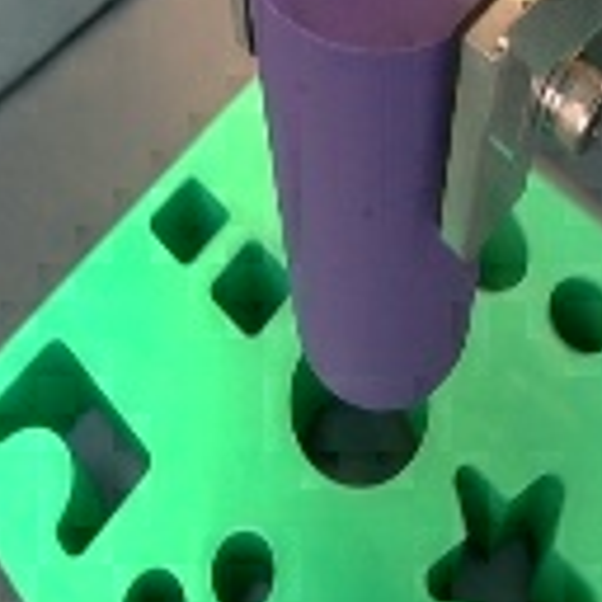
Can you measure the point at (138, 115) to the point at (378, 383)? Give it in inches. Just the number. 10.5
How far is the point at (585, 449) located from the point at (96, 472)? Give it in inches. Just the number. 7.9
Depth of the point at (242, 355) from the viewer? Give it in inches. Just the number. 11.3
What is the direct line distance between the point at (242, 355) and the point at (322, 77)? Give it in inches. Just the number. 7.1
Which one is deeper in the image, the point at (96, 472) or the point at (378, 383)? point at (96, 472)
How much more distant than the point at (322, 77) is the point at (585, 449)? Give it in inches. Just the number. 5.8
